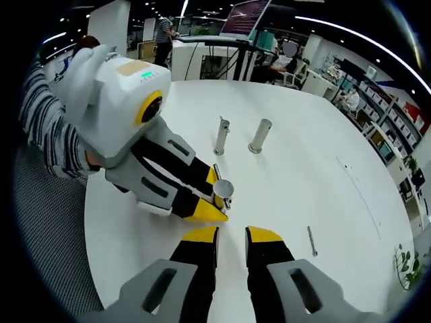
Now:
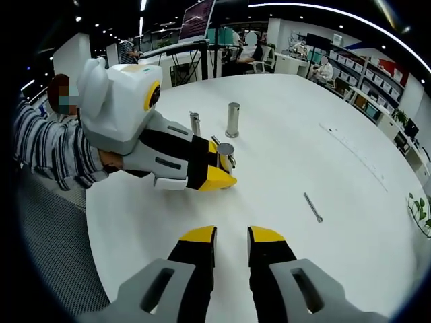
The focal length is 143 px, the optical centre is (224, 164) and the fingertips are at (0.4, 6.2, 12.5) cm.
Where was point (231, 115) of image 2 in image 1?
[259, 132]
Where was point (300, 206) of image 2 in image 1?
[300, 238]
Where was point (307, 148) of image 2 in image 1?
[321, 181]
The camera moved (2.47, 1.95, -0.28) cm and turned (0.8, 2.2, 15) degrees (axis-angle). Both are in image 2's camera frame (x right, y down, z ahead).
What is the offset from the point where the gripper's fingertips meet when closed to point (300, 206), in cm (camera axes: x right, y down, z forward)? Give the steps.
Same point in image 1: (300, 238)
Lens distortion: too large to triangulate
Depth by eye ≈ 17.6 cm
Right of the camera ≈ 10.8 cm
Down from the camera ≈ 6.0 cm
From the fingertips = (right, down, depth) - fingertips = (10.8, 6.0, 17.6) - (0.4, 6.2, 12.5) = (10.4, -0.2, 5.1) cm
Would closing now pinch that exact spot? no
